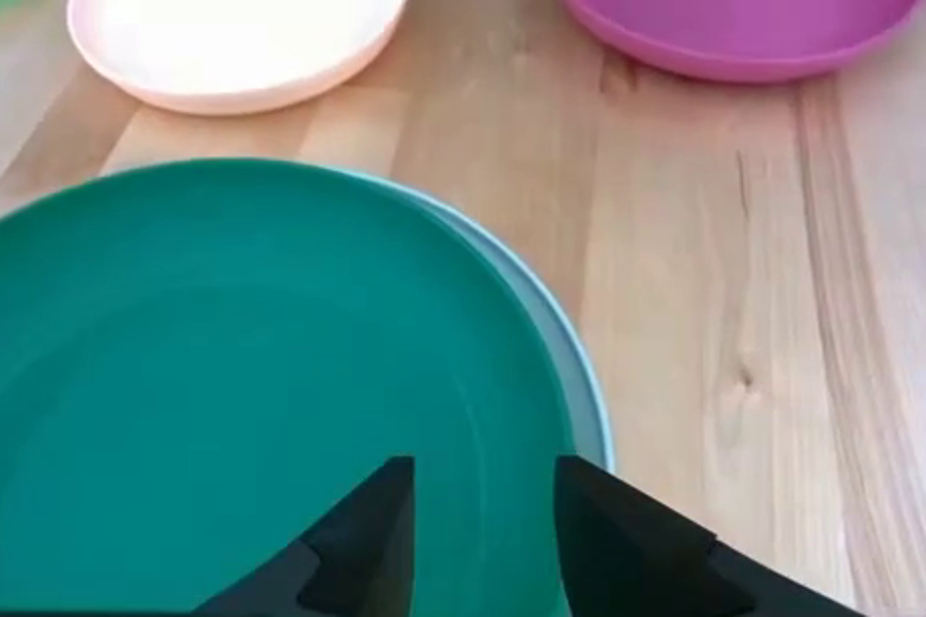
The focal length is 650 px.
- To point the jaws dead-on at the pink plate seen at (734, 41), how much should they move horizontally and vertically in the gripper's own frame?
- 15.6 cm right, 10.2 cm up.
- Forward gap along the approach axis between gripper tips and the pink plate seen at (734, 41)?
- 28.9 cm.
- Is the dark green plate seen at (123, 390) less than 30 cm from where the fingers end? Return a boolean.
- True
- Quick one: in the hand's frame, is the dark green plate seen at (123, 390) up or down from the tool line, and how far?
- 3.7 cm down.
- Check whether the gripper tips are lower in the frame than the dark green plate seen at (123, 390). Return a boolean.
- True.
